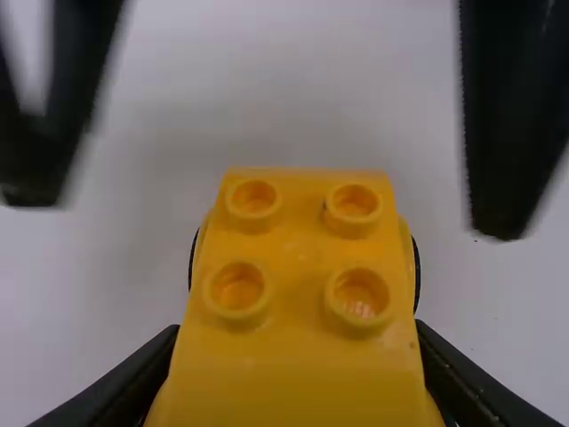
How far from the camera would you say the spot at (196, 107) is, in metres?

It's about 0.177 m away.

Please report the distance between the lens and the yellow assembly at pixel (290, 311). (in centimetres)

The yellow assembly at pixel (290, 311) sits about 6.4 cm away.

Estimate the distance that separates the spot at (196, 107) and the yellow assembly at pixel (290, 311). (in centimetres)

About 14.3 cm apart.

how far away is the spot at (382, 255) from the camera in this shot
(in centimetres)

The spot at (382, 255) sits about 7.1 cm away.

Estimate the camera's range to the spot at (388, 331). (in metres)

Somewhere near 0.062 m.

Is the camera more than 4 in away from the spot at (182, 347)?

no

